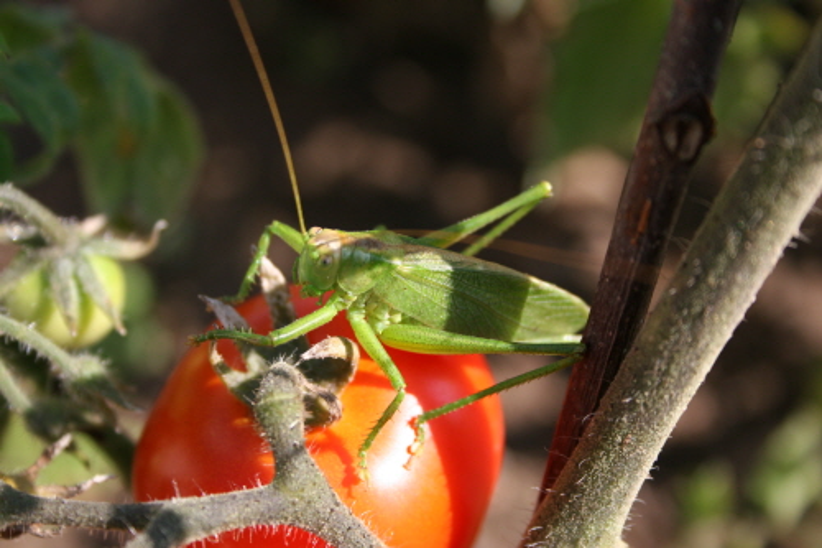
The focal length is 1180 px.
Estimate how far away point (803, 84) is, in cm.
9.8
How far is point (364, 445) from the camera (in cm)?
13.2
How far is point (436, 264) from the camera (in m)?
0.152
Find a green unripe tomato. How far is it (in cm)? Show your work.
Position in the image: (50, 315)
Endpoints: (9, 313), (124, 297)
Size in the image = √((124 − 9)² + (313 − 297)²) = 116 px
Physical size ≈ 1.6 cm
Distance from the camera = focal length × physical size ÷ size in the image = 1180 × 1.6 ÷ 116 = 16.3 cm
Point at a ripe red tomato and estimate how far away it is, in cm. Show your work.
Position in the image: (393, 491)
Endpoints: (143, 431), (498, 458)
Size in the image = √((498 − 143)² + (458 − 431)²) = 356 px
Physical size ≈ 4.1 cm
Distance from the camera = focal length × physical size ÷ size in the image = 1180 × 4.1 ÷ 356 = 13.6 cm
